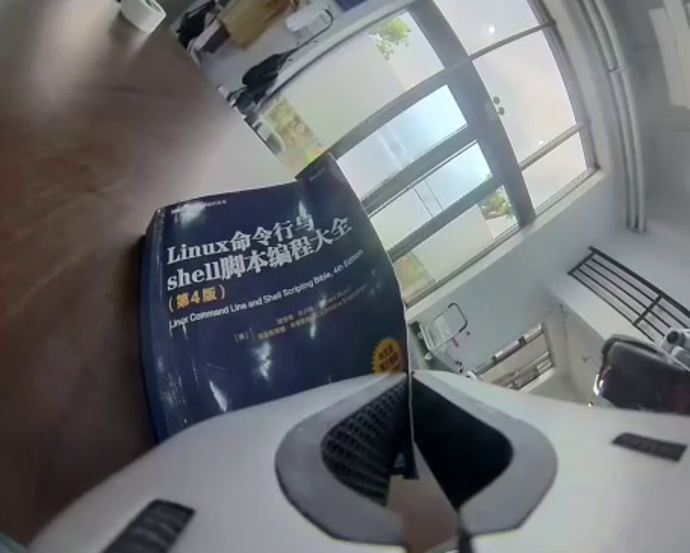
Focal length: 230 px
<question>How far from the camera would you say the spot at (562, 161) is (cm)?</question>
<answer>roughly 229.6 centimeters</answer>
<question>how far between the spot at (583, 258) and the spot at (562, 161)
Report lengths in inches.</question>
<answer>roughly 77.0 inches</answer>
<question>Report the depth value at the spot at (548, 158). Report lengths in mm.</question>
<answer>roughly 2307 millimeters</answer>
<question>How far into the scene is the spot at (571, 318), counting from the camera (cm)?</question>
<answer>roughly 306.0 centimeters</answer>
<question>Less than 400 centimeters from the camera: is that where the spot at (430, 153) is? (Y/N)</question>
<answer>Y</answer>
